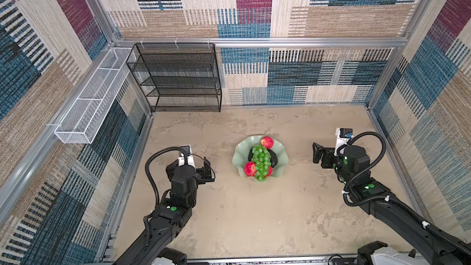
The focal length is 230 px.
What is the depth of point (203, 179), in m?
0.76
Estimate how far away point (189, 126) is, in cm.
116.3
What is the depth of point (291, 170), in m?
1.01
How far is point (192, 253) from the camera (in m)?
0.80
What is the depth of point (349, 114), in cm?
120.7
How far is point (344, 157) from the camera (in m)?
0.65
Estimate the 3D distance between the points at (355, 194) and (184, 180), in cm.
45.2
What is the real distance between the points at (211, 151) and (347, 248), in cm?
65.2
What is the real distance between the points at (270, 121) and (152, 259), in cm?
80.2
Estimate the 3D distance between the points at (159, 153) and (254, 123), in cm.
63.5
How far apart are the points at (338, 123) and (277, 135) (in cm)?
31.7
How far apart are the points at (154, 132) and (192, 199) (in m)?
0.60
